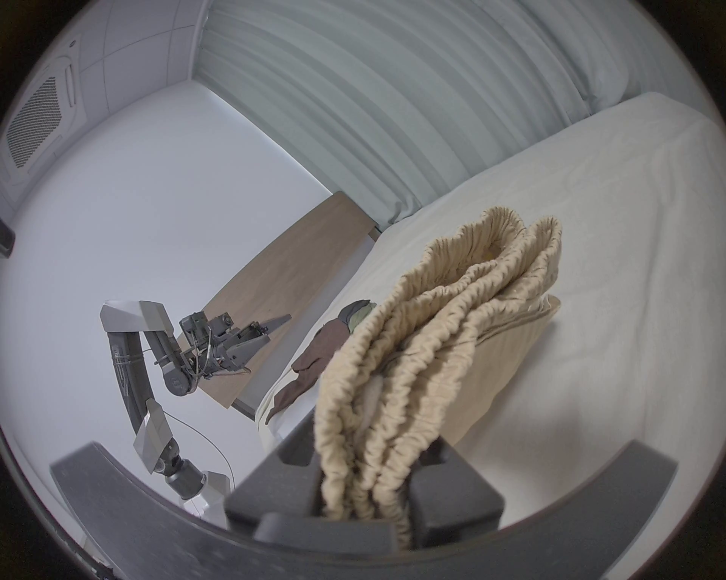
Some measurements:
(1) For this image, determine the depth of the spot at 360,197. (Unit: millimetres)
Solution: 1316 mm.
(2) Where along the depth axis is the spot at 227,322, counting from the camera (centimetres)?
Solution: 30.9 cm.
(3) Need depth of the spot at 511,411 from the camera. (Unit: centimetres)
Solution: 16.4 cm.
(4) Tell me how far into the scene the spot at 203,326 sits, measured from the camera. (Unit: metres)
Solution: 0.315 m.
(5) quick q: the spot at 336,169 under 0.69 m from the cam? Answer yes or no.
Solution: No.
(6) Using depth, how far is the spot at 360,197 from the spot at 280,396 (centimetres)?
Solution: 128.2 cm.
